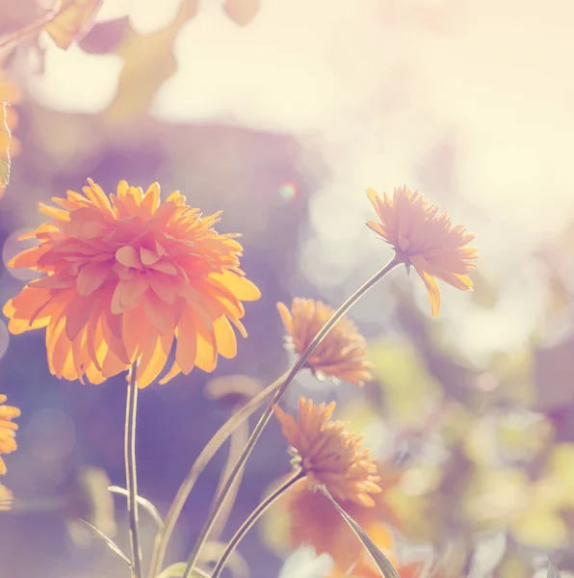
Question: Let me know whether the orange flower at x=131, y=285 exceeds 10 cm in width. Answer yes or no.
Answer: No.

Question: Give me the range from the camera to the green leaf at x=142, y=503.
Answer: Roughly 32.4 cm.

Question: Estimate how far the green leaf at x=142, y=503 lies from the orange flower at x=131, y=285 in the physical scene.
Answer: Roughly 8.1 cm.

